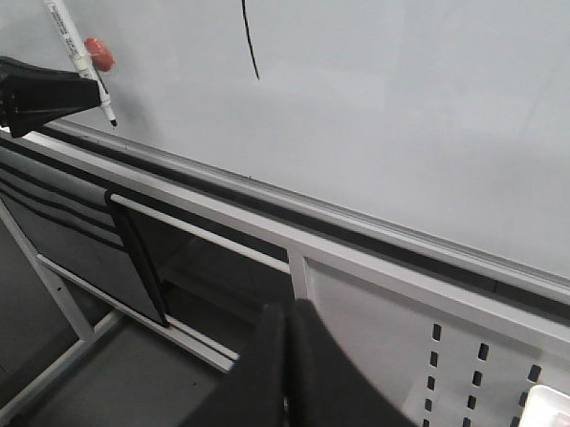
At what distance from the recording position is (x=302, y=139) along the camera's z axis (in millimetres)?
359

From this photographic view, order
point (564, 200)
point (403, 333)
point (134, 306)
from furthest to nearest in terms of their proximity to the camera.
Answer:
1. point (134, 306)
2. point (403, 333)
3. point (564, 200)

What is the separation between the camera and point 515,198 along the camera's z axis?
285 mm

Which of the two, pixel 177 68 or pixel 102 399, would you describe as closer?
pixel 177 68

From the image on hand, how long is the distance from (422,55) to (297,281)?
27.2 centimetres

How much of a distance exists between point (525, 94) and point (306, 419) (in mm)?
235

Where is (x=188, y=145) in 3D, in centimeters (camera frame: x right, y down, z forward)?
(-9.2, -6.5, 44.9)

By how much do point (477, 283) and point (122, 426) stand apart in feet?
3.56

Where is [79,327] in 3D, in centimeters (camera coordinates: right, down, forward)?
(-54.0, 30.0, 125.3)

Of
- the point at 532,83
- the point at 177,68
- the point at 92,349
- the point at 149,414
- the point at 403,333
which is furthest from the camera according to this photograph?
the point at 92,349

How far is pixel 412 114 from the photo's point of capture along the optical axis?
291 millimetres

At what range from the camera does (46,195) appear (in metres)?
0.75

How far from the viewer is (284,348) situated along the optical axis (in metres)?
0.09

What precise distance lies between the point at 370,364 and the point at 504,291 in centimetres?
20.9

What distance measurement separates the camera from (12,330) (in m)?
1.13

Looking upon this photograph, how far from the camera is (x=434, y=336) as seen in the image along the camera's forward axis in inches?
16.60

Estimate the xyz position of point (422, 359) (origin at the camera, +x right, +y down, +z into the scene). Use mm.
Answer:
(132, 141, 454)

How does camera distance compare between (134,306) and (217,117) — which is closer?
(217,117)

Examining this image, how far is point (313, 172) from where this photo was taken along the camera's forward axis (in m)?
0.37

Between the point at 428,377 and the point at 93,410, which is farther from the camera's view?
the point at 93,410

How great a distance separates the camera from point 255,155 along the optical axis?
40.2 cm

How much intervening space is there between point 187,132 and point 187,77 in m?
0.06

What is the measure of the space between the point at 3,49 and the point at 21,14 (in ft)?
0.29
